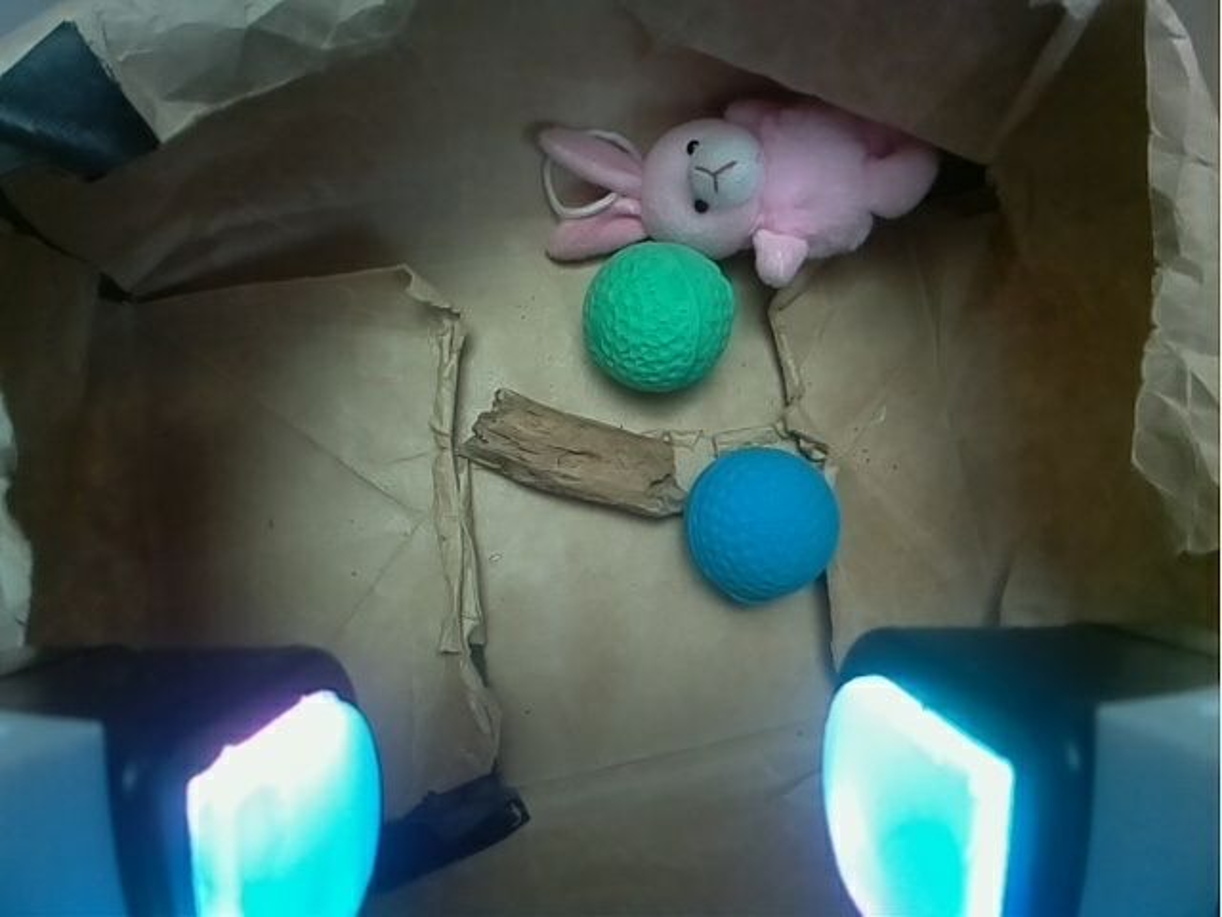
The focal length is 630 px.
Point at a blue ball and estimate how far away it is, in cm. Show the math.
Location: (760, 526)
Edge pixels: (738, 449), (784, 594)
Span in pixels = √((784 - 738)² + (594 - 449)²) = 152 px
Real span ≈ 3.9 cm
Distance = focal length × real span / span in pixels = 630 × 3.9 / 152 = 16.2 cm
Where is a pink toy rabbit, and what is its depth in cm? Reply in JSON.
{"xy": [736, 176], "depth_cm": 15.5}
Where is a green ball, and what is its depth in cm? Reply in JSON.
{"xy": [659, 318], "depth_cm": 15.3}
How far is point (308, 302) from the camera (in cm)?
17.5
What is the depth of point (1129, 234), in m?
0.124
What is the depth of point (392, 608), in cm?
17.2
